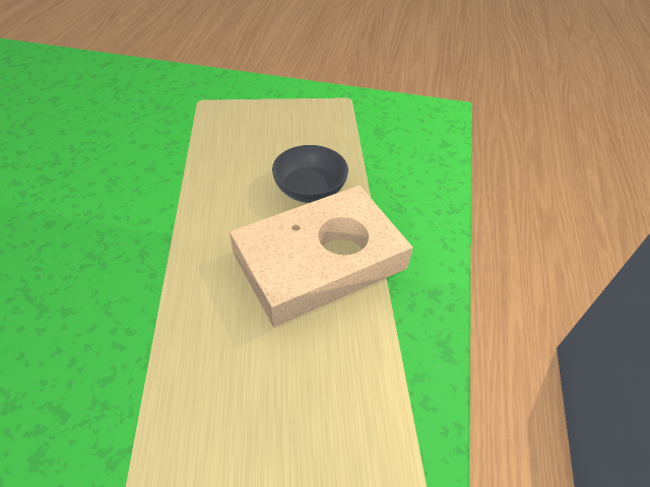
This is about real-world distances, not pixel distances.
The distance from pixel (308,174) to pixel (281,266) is 16.5 cm.
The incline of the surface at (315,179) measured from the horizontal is 0 degrees.
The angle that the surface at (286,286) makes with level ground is 0 degrees.
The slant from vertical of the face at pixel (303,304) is 0 degrees.
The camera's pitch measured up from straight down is 41 degrees.
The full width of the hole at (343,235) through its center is 5.0 cm.
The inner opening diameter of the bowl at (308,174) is 8.3 cm.
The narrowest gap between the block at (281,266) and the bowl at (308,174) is 0.8 cm.
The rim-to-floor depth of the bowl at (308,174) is 2.3 cm.
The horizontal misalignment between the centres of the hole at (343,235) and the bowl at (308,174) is 10.9 cm.
